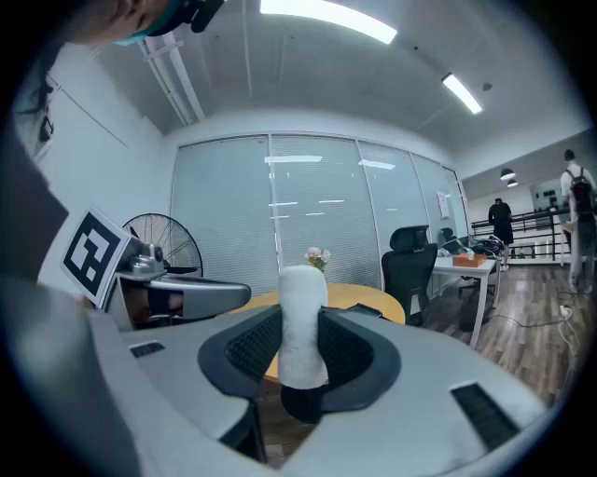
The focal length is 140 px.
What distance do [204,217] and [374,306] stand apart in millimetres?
1567

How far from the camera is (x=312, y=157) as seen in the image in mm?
1492

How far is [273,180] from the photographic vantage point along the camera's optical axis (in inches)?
54.68

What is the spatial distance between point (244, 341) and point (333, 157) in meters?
1.84

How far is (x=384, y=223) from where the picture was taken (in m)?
1.58

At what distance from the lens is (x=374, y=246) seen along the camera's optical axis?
1530mm

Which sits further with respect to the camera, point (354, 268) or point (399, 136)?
point (399, 136)

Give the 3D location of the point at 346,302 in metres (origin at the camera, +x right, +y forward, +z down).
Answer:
(0.305, 0.822, 0.419)

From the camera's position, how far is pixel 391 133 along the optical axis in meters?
1.79

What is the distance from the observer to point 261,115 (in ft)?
4.71

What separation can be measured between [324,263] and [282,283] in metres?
0.67

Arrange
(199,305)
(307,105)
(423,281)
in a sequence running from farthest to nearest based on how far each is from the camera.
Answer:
(307,105) → (423,281) → (199,305)

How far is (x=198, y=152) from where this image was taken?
1.27 metres

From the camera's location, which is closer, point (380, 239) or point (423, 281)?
point (423, 281)

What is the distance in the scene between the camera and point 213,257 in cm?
121.8

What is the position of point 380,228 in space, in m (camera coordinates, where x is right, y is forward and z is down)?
(0.985, 1.563, -0.093)

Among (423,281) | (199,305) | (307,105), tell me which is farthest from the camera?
(307,105)

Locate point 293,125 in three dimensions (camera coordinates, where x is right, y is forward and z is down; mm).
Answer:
(-63, 1486, -1383)

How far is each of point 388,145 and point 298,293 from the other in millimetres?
2586

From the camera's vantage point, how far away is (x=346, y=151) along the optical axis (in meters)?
1.58

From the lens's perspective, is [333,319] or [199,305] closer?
[333,319]

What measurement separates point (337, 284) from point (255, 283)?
0.77m

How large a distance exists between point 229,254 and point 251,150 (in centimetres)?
114.1
